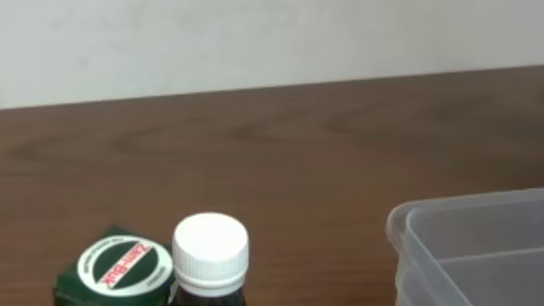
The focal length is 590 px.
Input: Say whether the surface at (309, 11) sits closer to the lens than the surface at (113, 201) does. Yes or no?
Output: No
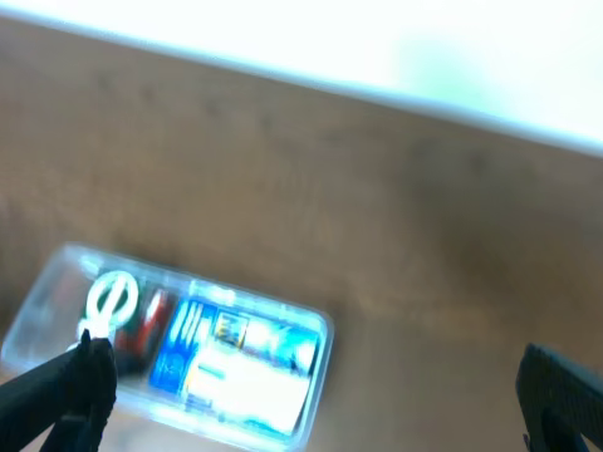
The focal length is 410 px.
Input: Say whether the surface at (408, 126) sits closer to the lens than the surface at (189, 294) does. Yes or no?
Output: No
